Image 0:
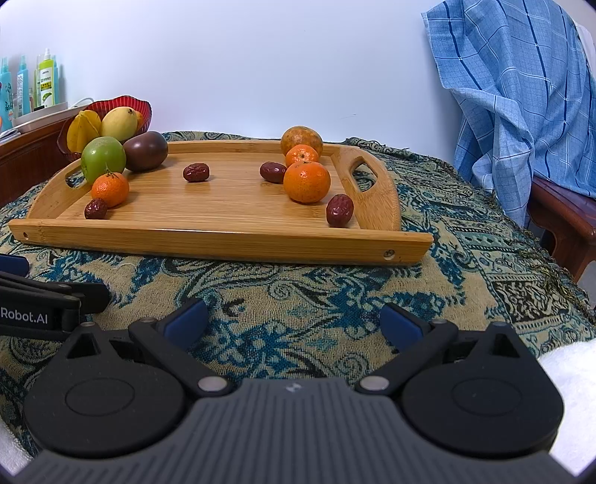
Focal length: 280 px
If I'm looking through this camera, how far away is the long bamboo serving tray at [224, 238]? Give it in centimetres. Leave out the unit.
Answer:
17.1
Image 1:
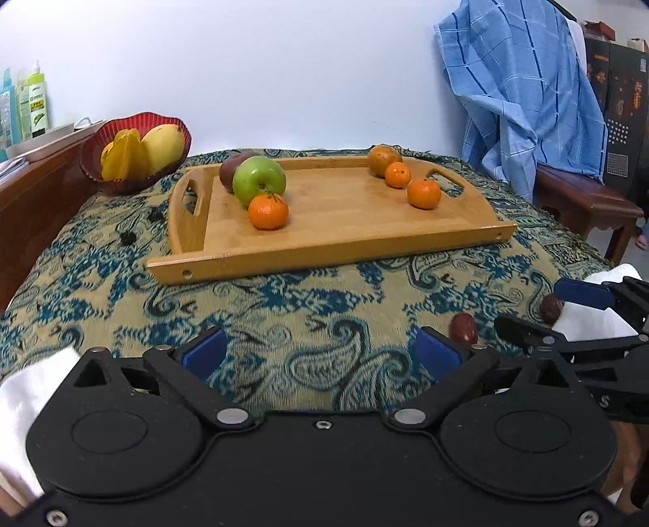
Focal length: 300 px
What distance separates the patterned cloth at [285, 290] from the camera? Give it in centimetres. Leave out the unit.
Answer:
23.4
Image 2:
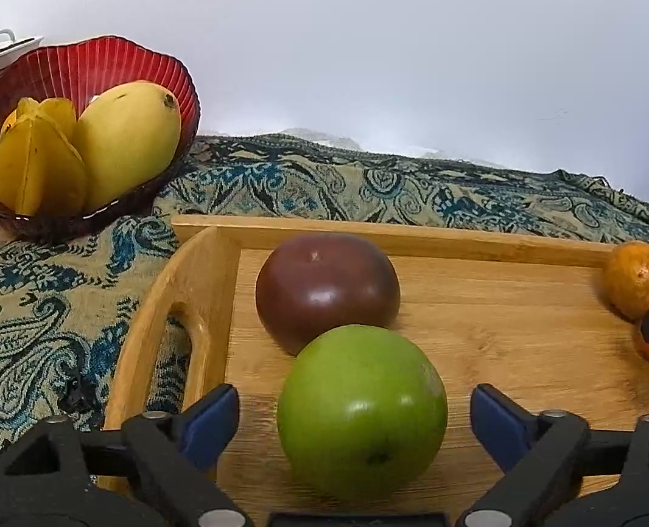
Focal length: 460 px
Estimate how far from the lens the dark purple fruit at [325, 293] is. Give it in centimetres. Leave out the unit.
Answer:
18.7
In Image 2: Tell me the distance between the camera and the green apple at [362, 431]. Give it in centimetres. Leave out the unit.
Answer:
11.7
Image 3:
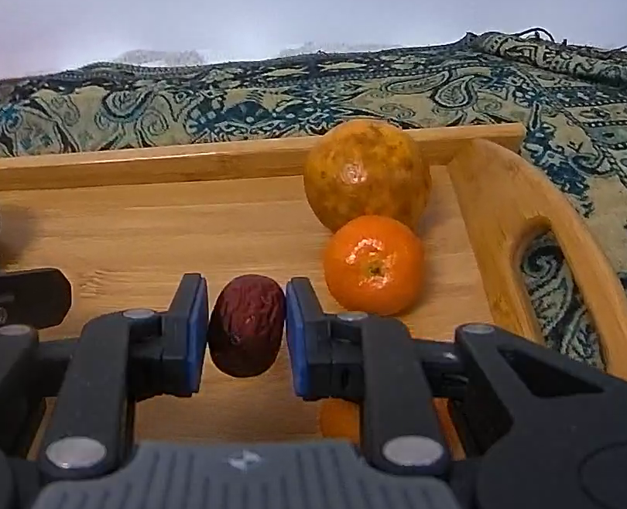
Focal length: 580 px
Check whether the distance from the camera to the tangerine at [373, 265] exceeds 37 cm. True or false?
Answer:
False.
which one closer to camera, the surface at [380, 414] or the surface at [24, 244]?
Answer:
surface at [380, 414]
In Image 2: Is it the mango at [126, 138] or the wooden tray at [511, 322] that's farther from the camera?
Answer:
mango
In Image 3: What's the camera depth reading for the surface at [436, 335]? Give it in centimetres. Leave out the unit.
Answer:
20.5
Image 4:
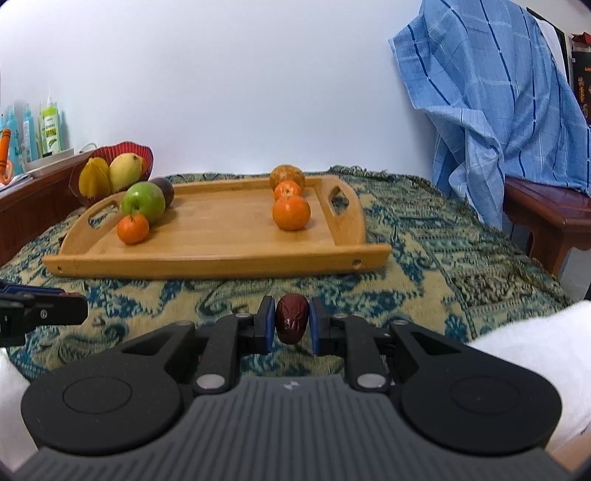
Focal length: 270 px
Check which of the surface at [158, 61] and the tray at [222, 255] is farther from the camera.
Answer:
surface at [158, 61]
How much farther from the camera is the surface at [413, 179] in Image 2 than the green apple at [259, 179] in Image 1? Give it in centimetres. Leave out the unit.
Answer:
6.1
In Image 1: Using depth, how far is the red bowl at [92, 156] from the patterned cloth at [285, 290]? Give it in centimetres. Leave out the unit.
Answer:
46.6
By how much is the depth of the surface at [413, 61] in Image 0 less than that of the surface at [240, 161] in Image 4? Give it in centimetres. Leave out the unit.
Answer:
18.2
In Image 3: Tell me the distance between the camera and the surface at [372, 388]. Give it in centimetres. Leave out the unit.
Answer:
8.0
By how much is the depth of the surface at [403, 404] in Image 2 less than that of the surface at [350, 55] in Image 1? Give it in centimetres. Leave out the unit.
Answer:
50.8
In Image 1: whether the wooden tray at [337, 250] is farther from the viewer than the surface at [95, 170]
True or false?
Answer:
False.
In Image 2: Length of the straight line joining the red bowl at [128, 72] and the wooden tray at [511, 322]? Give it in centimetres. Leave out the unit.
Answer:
37.9
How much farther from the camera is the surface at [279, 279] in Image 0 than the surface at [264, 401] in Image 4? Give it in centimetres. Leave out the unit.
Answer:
12.6
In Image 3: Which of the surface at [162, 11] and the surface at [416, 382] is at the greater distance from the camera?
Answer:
surface at [162, 11]
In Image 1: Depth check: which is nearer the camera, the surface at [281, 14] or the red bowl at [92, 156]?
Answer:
red bowl at [92, 156]
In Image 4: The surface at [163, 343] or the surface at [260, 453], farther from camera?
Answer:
surface at [163, 343]
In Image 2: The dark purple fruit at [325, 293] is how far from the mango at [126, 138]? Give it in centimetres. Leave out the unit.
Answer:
18.7
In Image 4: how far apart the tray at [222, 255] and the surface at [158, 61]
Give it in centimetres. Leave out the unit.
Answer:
69.8
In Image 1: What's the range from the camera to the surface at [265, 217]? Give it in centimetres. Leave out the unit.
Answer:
27.6
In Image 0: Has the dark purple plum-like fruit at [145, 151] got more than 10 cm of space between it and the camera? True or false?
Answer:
True.
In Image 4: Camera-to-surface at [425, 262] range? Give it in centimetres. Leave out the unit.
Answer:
25.5
